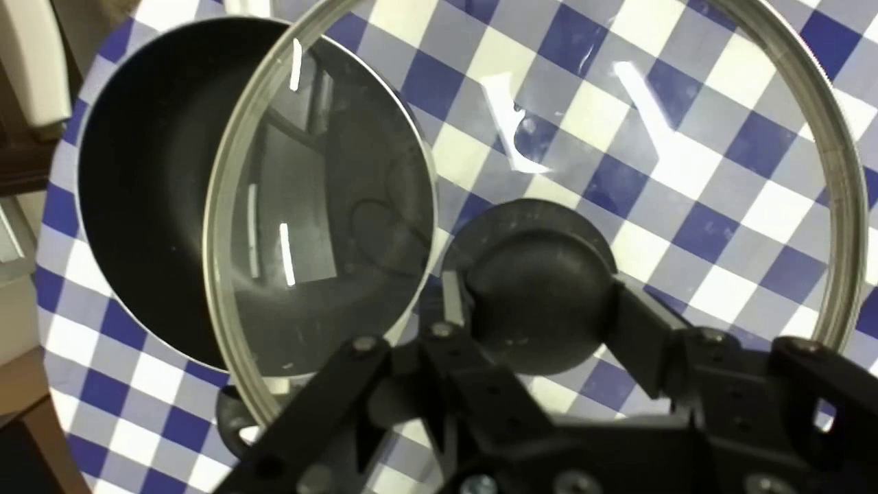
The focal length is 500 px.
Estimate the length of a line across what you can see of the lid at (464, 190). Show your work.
Actual span ≈ 24.4 cm
Endpoints: (205, 225), (851, 138)
Apparent span = √((851 − 205)² + (225 − 138)²) = 652 px
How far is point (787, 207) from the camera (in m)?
0.41
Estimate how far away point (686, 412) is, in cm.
10.0
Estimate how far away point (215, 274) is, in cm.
20.7
